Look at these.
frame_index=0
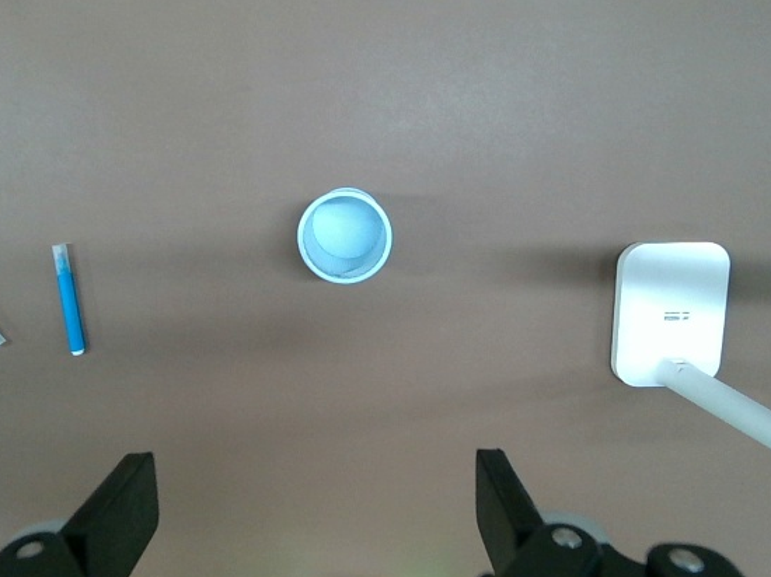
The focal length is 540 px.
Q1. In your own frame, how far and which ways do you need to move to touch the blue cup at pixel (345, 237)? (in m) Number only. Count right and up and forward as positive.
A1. [0.007, 0.037, 0.445]

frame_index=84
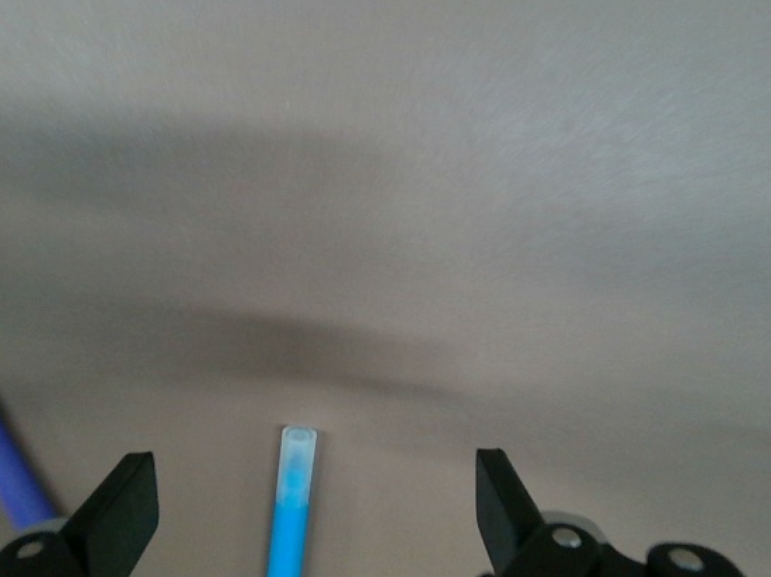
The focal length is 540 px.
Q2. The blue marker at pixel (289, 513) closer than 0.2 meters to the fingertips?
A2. Yes

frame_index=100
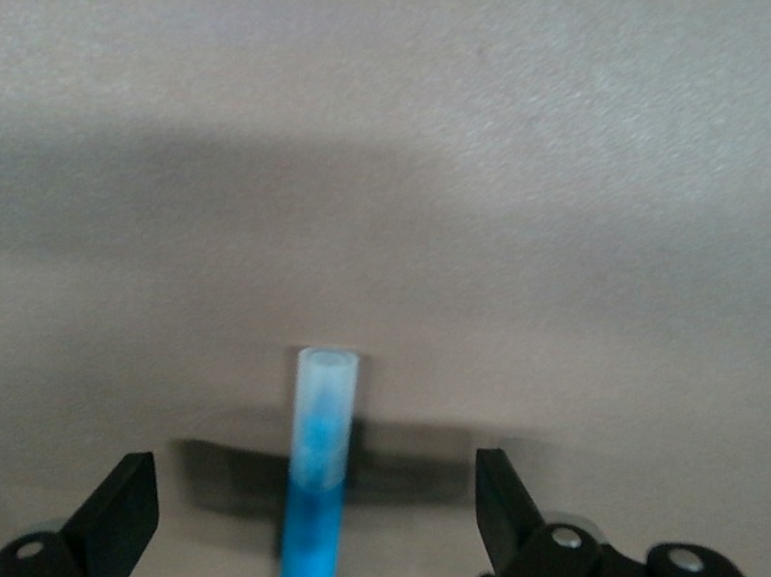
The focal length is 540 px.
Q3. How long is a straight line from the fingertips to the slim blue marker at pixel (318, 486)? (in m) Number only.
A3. 0.025

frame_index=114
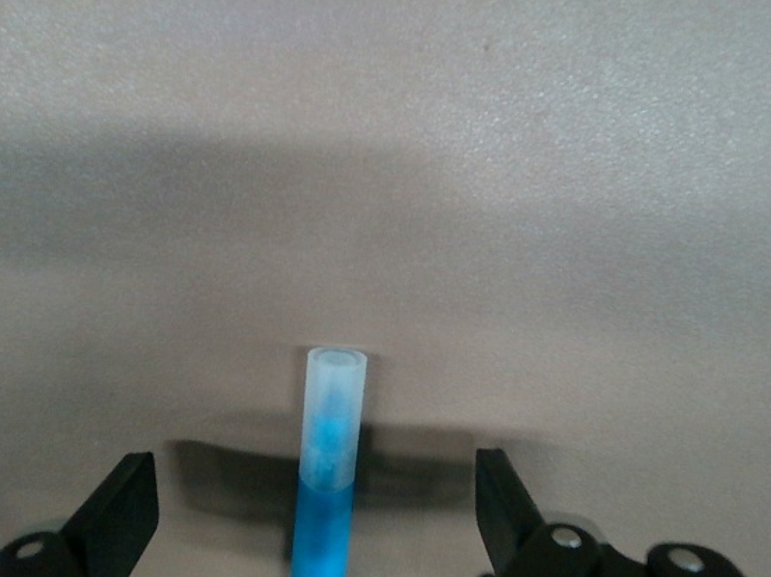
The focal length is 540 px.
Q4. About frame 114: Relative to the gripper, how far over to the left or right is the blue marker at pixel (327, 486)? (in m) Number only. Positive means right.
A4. 0.004

